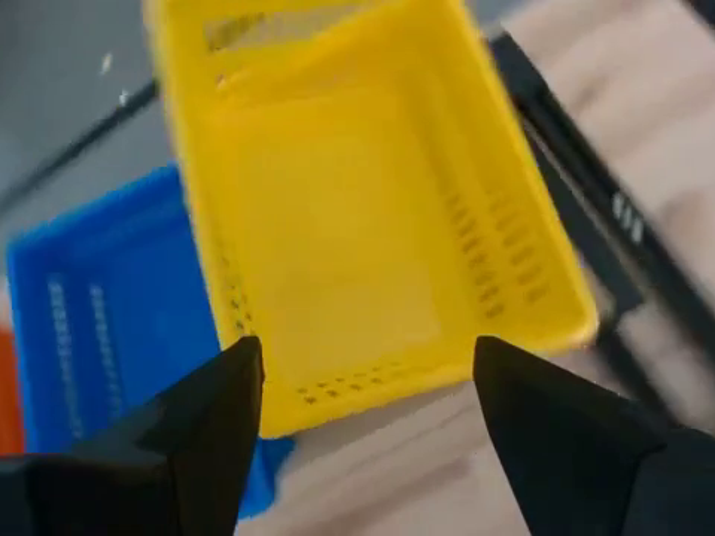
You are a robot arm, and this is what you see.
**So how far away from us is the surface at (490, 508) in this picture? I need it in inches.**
14.1 in, roughly.

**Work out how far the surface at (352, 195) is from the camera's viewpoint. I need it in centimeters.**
That's 23.5 cm.

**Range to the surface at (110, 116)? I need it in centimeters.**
159.1 cm from the camera.

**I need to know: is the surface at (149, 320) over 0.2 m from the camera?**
yes

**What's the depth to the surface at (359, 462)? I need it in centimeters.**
39.0 cm.

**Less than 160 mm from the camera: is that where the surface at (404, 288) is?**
no

